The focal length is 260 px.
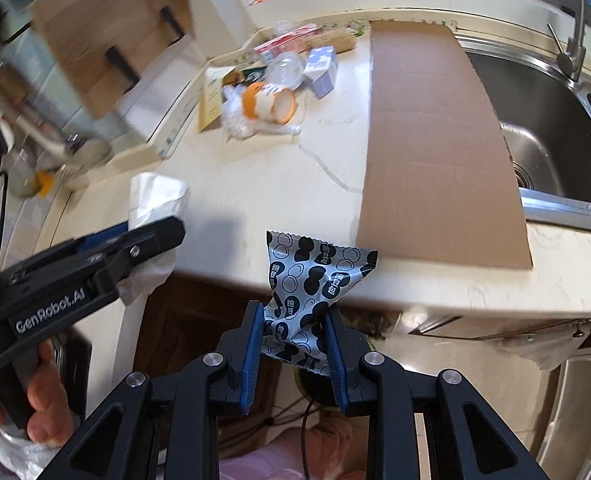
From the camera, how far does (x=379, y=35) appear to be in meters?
0.365

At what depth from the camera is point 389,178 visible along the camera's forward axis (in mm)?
247

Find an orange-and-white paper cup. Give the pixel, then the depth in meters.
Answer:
[269,102], 0.288 meters

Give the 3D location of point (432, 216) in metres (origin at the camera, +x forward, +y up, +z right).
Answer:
(0.218, 0.022, 0.126)

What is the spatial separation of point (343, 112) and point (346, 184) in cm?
11.6

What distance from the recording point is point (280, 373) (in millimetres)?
920

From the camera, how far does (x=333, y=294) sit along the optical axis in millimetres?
106

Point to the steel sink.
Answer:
[551, 142]

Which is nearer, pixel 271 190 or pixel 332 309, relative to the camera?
pixel 332 309

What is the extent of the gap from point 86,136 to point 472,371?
1257mm

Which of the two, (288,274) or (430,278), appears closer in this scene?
(288,274)

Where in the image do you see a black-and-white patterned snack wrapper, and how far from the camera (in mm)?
(310, 278), 111 mm

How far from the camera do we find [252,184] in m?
0.307

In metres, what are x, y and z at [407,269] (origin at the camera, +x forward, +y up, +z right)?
(0.213, -0.025, 0.097)

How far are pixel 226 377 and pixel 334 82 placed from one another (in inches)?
14.97

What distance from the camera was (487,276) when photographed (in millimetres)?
186

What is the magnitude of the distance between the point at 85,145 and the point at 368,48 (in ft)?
1.775

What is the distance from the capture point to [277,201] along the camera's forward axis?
285 millimetres

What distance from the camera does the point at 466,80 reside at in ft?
0.875

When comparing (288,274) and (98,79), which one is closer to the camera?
(288,274)
